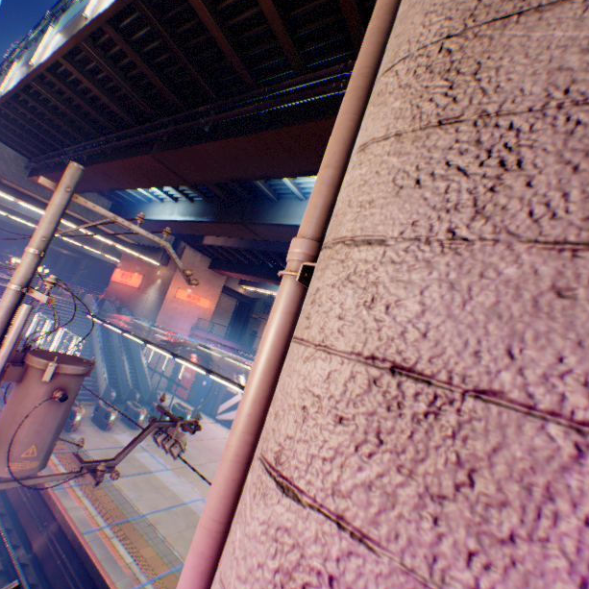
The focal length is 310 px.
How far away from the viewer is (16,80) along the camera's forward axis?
14.0m

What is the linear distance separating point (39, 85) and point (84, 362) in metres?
14.8

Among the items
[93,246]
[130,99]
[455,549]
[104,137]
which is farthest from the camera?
[93,246]

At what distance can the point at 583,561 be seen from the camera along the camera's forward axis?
55cm

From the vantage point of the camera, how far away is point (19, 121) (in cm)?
1678

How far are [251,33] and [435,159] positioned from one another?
367 inches

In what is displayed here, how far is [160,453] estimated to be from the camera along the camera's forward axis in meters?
18.7

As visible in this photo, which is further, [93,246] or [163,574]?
[93,246]

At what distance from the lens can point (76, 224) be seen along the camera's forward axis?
84.6 ft

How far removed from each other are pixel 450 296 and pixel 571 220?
0.32m

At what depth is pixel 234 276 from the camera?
34.1 metres

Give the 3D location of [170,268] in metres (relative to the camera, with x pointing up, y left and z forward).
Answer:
(2.74, 12.99, 32.51)

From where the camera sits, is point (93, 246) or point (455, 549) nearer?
point (455, 549)

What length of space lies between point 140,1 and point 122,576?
54.2ft

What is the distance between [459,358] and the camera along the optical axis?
0.75 m

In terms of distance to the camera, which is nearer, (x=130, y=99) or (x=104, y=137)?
(x=130, y=99)

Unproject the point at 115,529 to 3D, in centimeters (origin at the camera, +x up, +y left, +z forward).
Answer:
(-882, 669, 1162)

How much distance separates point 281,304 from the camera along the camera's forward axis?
160cm

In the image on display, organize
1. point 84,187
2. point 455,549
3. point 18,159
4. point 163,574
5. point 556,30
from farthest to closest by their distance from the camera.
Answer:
point 18,159, point 84,187, point 163,574, point 556,30, point 455,549

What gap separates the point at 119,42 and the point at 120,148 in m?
5.76

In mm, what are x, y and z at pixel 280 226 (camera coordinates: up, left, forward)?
(3388, 699, 15258)

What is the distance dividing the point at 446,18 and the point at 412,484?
1553 mm

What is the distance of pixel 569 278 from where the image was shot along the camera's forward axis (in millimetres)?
688
